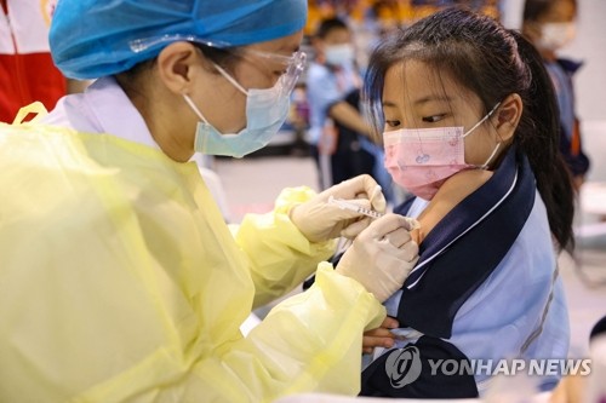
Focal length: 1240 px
the syringe seen at <367, 211> depth (from camera) (m):
1.39
the pink floral face mask seen at <428, 156> length estimate (m):
0.13
the girl seen at <472, 202> depth estimate (m):
1.32
